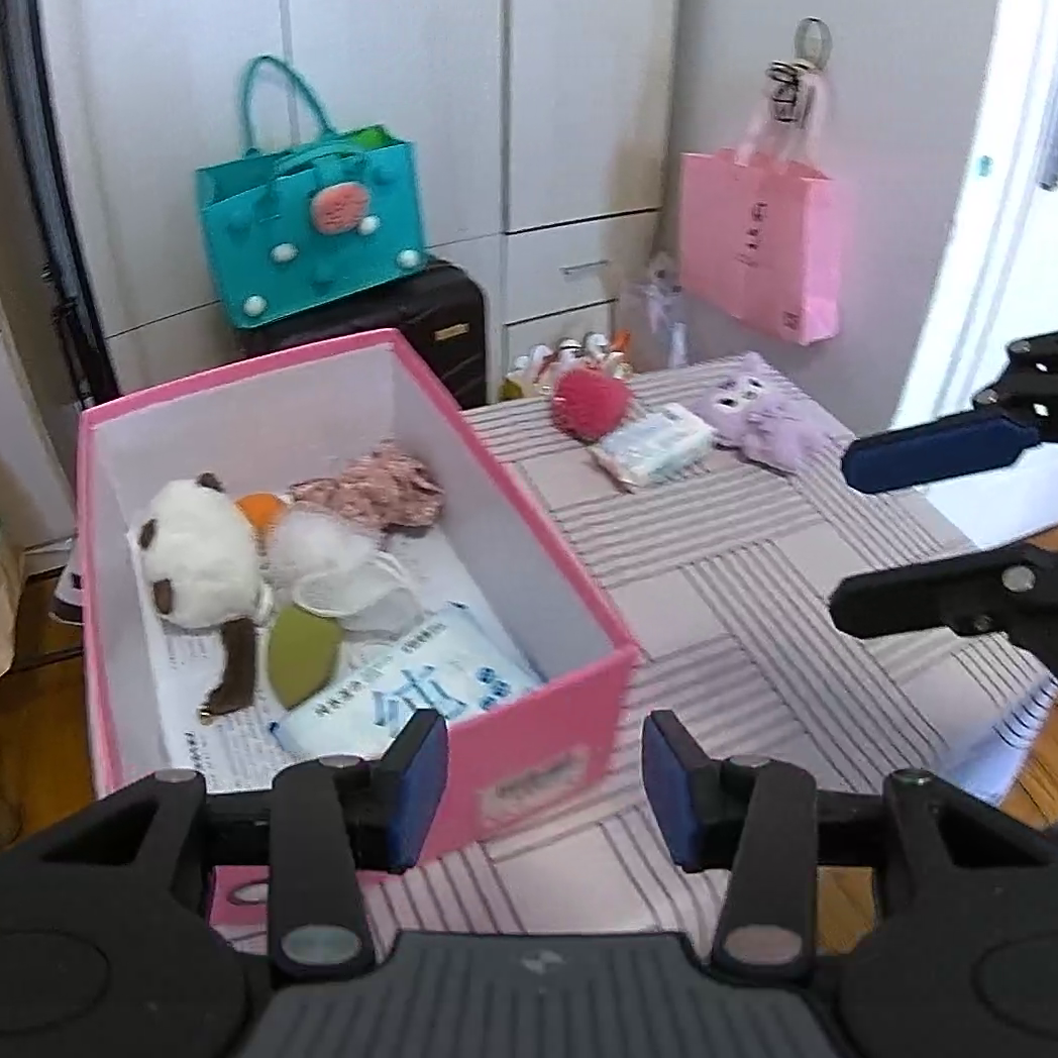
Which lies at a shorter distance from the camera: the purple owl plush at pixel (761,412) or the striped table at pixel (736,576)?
The striped table, by the look of it.

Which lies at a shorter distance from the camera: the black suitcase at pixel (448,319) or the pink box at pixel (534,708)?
The pink box, by the look of it.

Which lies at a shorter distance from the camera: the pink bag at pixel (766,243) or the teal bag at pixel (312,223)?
The teal bag, by the look of it.

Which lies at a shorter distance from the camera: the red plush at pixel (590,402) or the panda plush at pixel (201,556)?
The panda plush, by the look of it.

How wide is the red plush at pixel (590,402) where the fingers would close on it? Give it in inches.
Maybe 2.2 in.

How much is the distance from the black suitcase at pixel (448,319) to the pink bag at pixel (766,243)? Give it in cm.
They're about 49.8 cm apart.

